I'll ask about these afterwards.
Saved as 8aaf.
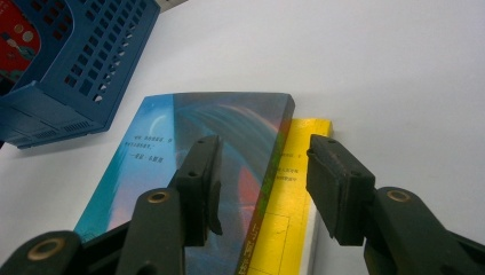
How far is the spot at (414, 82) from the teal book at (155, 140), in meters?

0.204 m

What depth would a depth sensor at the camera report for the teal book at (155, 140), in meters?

0.216 m

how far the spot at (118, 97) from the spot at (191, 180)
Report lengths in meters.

0.327 m

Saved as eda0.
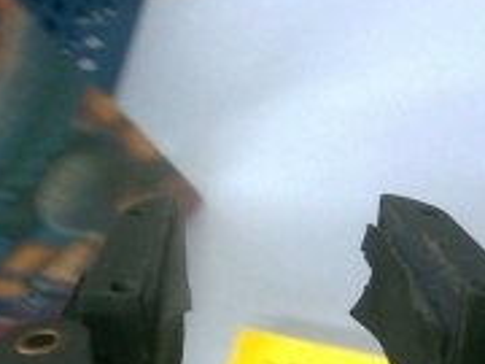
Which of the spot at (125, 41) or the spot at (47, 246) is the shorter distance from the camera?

the spot at (47, 246)

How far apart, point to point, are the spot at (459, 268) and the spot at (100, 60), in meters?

0.361 m

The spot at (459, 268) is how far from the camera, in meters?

0.075 m

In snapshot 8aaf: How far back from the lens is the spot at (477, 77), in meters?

0.155 m

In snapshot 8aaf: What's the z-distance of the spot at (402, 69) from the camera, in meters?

0.181 m

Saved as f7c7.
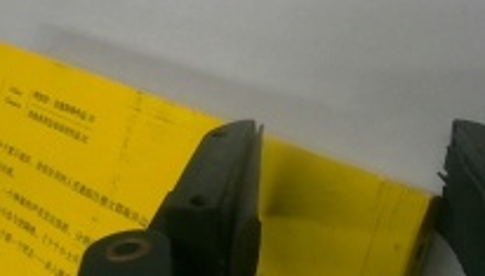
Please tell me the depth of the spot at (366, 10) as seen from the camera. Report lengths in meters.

0.120 m

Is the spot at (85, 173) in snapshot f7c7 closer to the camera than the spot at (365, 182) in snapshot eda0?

yep

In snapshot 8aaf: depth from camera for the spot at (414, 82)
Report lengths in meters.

0.172 m

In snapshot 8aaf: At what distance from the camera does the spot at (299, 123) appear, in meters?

0.179 m

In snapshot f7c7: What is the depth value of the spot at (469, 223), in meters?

0.076 m

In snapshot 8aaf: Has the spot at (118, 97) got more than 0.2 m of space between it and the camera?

yep

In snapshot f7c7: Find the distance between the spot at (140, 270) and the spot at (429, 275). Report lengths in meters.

0.066 m

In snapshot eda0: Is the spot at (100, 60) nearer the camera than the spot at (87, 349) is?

nope

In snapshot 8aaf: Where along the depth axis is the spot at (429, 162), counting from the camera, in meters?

0.145 m

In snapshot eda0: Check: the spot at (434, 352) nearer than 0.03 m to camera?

nope

